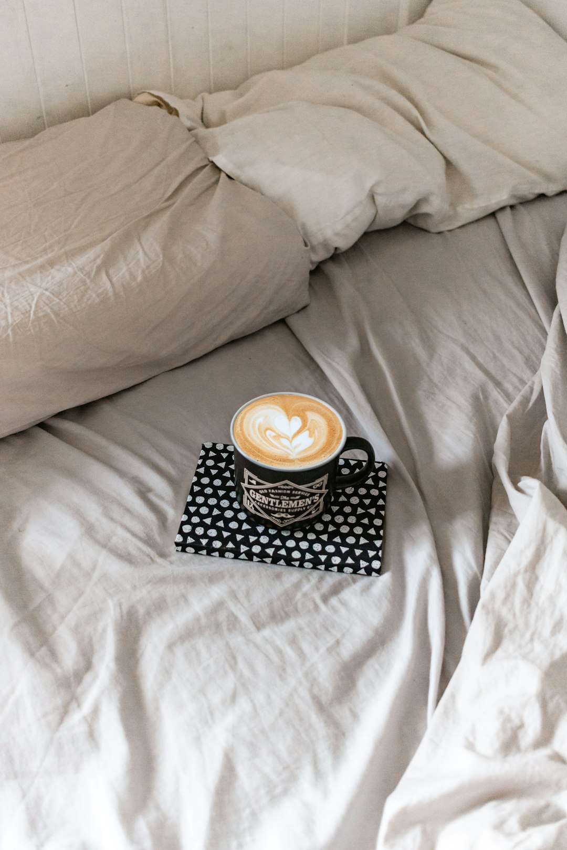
Jaw opening for the black ceramic mug? (Unit: cm) Tell me briefly.
Around 10.5 cm across.
What is the true length of the black and white patterned book, not its size in pixels? (Unit: cm) Answer in a sentence.
I'd say 15.6 cm.
gripper aperture needed for the mug handle? (Unit: cm) Tell me briefly.
Maybe 2.9 cm.
Tell me how long the mug rim is, end to end. (Unit: cm) Tell me briefly.
close to 8.9 cm
dist the black and white patterned book seen at (x=284, y=546) to the mug rim seen at (x=290, y=468)? (Unit: cm) Tell me briefly.
Estimated: 6.5 cm.
